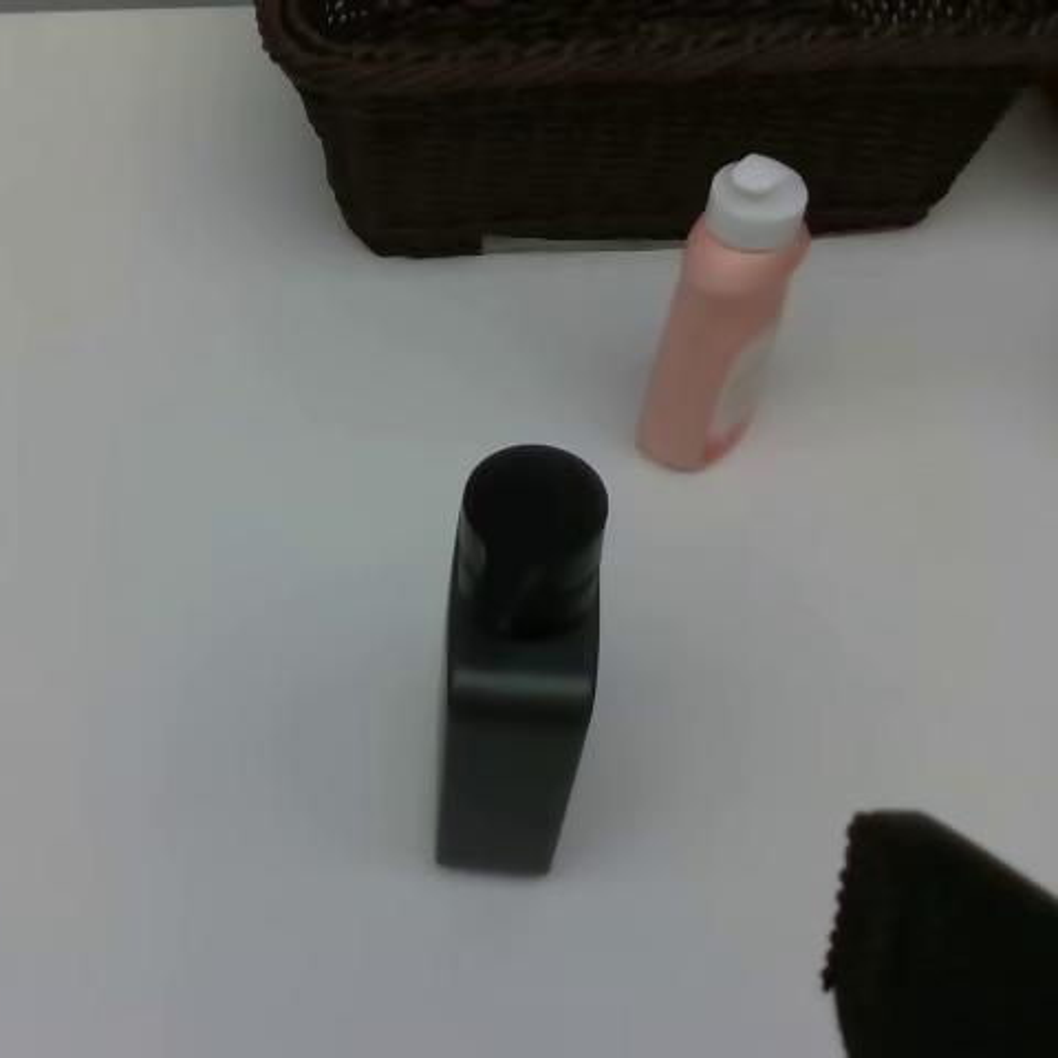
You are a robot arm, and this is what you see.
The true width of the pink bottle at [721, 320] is 1.3 in.
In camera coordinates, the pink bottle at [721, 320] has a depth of 15.9 in.
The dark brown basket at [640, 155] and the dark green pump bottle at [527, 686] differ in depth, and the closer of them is the dark green pump bottle.
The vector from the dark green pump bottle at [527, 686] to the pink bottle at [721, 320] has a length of 6.4 in.
